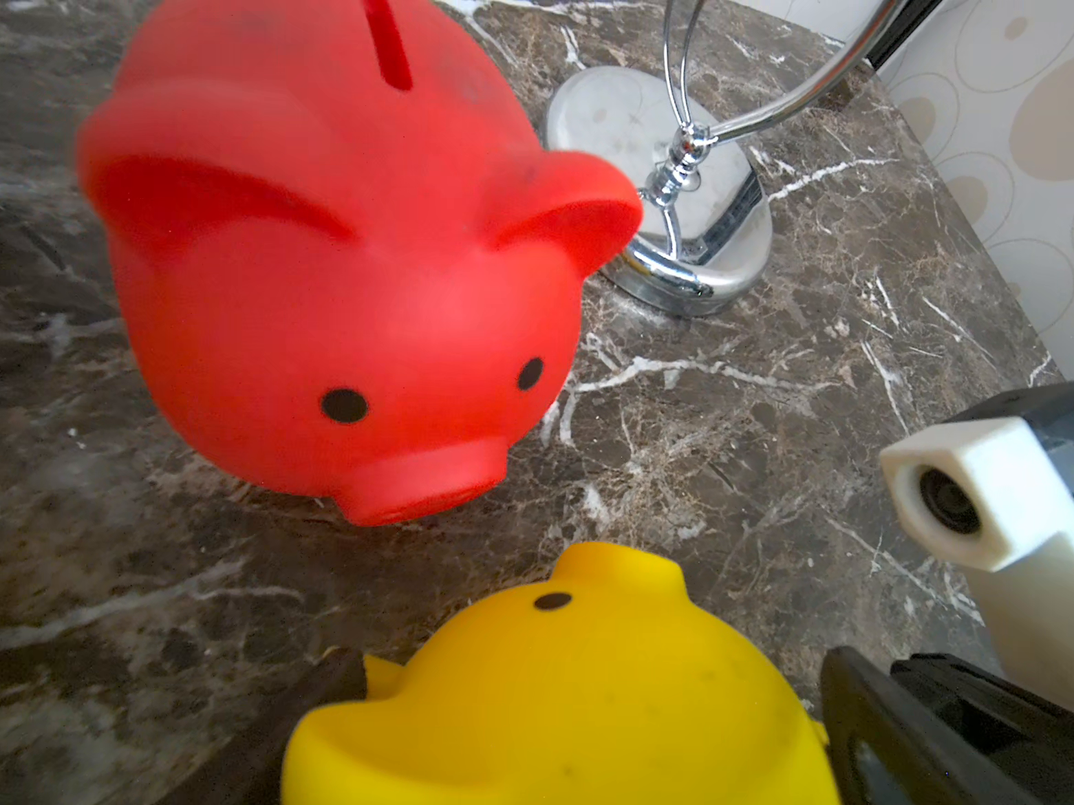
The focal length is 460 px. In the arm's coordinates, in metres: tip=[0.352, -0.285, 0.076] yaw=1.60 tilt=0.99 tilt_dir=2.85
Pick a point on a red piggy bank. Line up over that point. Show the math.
Red piggy bank: at (358, 242)
Where the gripper would land: (500, 666)
Offset right in the picture ≈ -0.055 m
Offset up in the picture ≈ 0.058 m
Picture right, in the arm's axes = (cos(yaw), sin(yaw)) = (cos(1.60), sin(1.60)) = (-0.029, 1.000)
Picture up, in the arm's axes = (-sin(yaw), cos(yaw)) = (-1.000, -0.029)
Move = offset right × picture right + offset up × picture up = -0.055 × (-0.029, 1.000) + 0.058 × (-1.000, -0.029) = (-0.056, -0.057) m
Goal = tip + move = (0.352, -0.285) + (-0.056, -0.057) = (0.296, -0.342) m
Length of the move = √((-0.056)² + (-0.057)²) = 0.080 m
Lined up before the move (within 0.02 m)? 0.080 ≥ 0.02, so no
